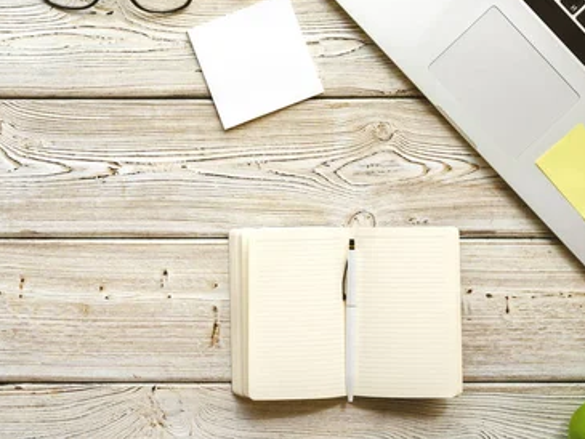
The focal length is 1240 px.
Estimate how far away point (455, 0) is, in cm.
99.9
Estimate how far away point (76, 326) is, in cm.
103.2
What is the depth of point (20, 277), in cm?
103.2
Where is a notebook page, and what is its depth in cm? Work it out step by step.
Location: (295, 313)
Edges: (295, 398), (297, 229)
Span in the image = √((297 - 295)² + (398 - 229)²) = 169 px
Actual span ≈ 13.6 cm
Distance from the camera = focal length × actual span / span in the image = 1240 × 13.6 / 169 = 99.8 cm
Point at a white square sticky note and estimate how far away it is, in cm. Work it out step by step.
Location: (255, 61)
Edges: (217, 108), (294, 10)
Span in the image = √((294 - 217)² + (108 - 10)²) = 125 px
Actual span ≈ 10.3 cm
Distance from the camera = focal length × actual span / span in the image = 1240 × 10.3 / 125 = 102.2 cm
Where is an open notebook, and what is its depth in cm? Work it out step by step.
Location: (316, 311)
Edges: (231, 311), (460, 313)
Span in the image = √((460 - 231)² + (313 - 311)²) = 229 px
Actual span ≈ 18.6 cm
Distance from the camera = focal length × actual span / span in the image = 1240 × 18.6 / 229 = 100.7 cm
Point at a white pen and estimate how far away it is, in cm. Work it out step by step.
Location: (350, 321)
Edges: (350, 239), (350, 401)
Span in the image = 401 - 239 = 162 px
Actual span ≈ 13.1 cm
Distance from the camera = focal length × actual span / span in the image = 1240 × 13.1 / 162 = 100.3 cm
